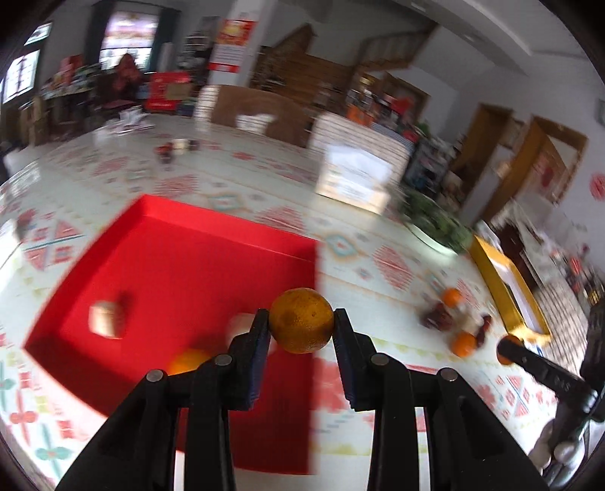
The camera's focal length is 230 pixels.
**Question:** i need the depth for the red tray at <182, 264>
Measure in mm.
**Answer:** About 219 millimetres

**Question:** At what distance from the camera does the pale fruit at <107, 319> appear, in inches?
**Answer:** About 4.9 inches

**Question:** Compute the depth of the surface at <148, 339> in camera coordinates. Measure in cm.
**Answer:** About 15.2 centimetres

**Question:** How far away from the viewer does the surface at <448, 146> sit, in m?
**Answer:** About 3.012 metres

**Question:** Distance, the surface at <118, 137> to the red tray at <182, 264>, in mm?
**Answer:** About 518 millimetres

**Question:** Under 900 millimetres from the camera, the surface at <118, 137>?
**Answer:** Yes

